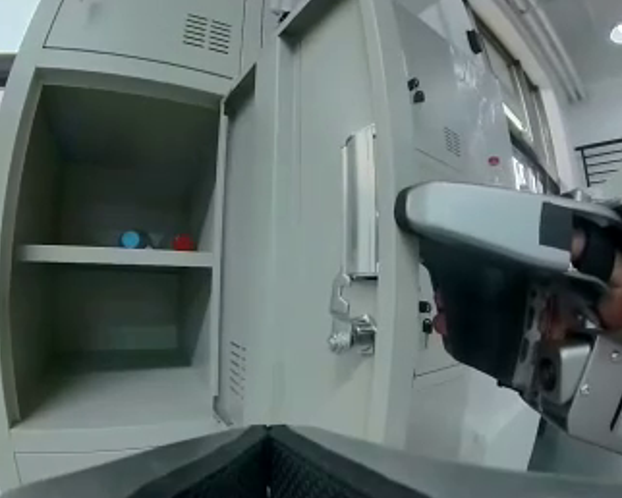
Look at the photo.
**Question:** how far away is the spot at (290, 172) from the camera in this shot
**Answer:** 22.9 centimetres

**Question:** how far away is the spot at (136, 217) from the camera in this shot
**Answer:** 61.0 centimetres

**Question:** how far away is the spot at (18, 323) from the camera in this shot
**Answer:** 23.2 centimetres

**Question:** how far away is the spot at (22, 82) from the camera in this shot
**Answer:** 21.7 centimetres

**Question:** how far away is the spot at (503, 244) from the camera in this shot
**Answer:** 11.5 centimetres

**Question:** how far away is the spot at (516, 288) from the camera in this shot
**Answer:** 15.4 centimetres

